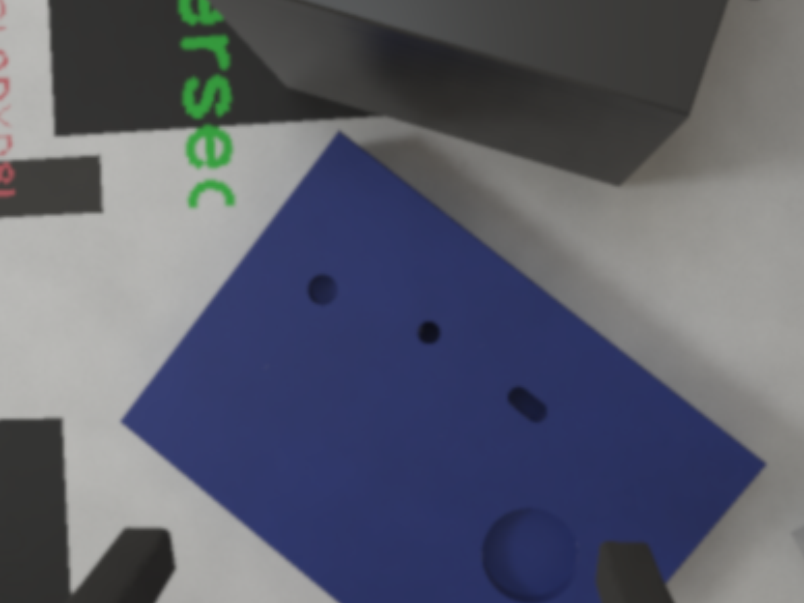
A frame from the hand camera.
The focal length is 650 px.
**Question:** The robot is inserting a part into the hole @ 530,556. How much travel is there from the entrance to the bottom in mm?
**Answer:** 4mm.

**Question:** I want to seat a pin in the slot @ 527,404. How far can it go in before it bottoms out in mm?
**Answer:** 8mm.

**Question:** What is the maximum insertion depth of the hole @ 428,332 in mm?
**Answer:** 10mm.

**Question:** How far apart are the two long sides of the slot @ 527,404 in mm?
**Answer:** 5mm.

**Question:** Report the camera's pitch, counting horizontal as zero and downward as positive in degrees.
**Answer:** 82°.

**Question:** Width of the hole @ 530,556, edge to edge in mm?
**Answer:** 23mm.

